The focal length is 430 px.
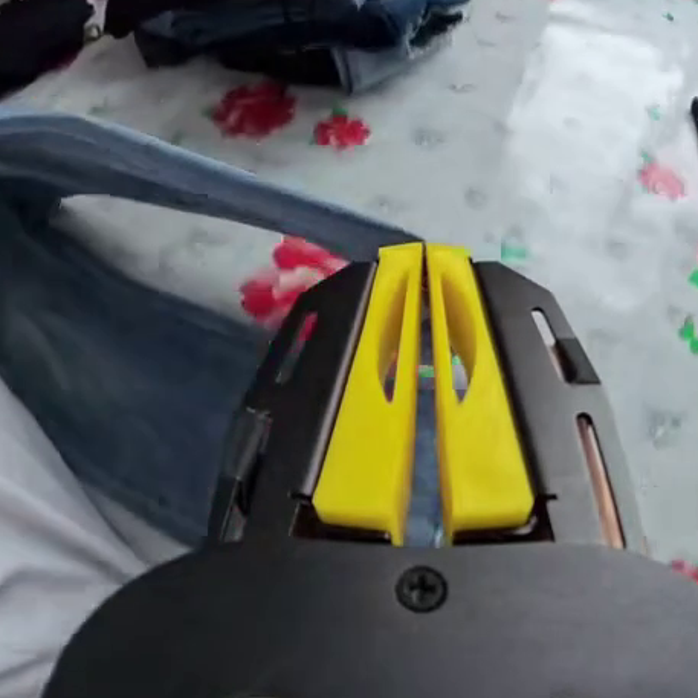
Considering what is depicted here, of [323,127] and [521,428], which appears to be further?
[323,127]

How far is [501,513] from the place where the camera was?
0.062 m

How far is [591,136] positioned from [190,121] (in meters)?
0.571

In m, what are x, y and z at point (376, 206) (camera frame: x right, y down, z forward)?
(0.029, -0.155, 0.454)

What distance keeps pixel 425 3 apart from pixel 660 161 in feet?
1.247

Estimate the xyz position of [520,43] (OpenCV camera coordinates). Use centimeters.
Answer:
(27.1, -48.9, 53.8)

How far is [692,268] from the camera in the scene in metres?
0.382

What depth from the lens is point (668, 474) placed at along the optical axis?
1.055 feet

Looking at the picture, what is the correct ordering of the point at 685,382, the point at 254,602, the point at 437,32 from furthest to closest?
1. the point at 437,32
2. the point at 685,382
3. the point at 254,602

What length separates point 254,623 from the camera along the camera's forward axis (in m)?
0.050

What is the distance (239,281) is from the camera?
1.440ft

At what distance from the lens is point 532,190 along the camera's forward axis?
439 millimetres

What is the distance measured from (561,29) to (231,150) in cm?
60.4

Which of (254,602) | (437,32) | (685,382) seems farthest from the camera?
(437,32)

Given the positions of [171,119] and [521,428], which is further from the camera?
[171,119]

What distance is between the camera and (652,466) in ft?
1.071

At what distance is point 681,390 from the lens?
1.128 ft

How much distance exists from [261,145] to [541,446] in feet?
1.778

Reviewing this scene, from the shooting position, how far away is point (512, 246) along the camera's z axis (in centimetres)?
41.8

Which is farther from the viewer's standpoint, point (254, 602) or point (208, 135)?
point (208, 135)

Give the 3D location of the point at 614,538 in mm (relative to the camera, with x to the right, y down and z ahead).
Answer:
(39, 31, 56)

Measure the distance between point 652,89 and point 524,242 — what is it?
41.4 centimetres

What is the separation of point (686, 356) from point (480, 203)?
0.280 meters
